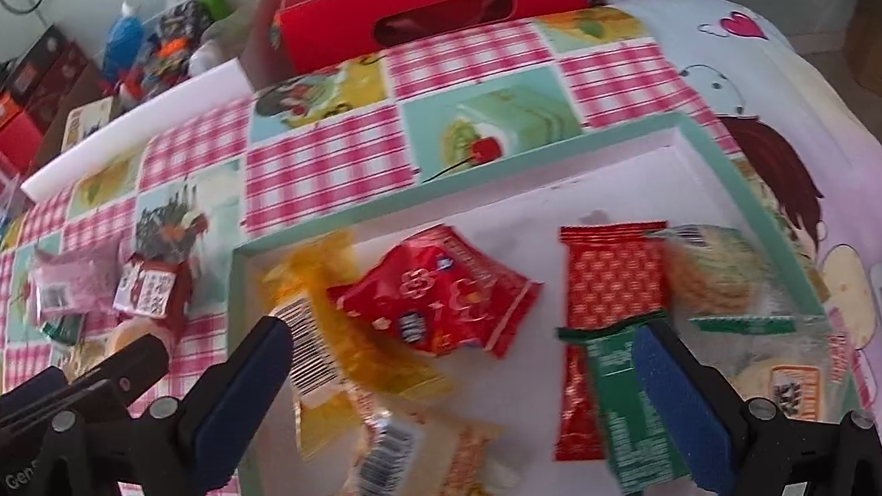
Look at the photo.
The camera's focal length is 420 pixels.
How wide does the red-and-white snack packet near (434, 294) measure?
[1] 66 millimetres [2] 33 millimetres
1
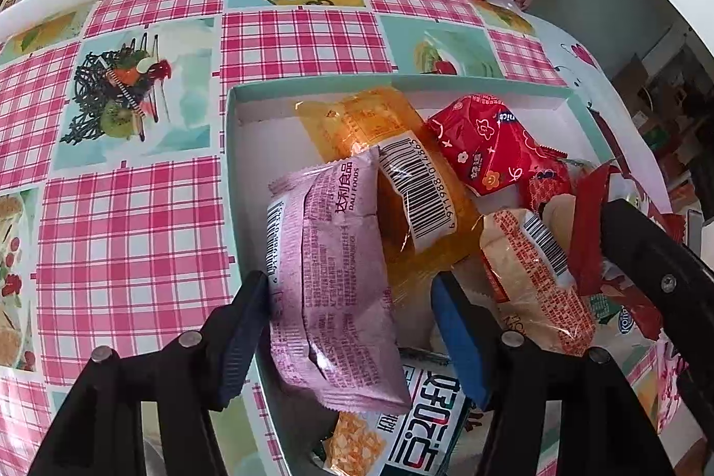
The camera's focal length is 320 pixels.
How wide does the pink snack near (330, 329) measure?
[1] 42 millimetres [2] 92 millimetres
1
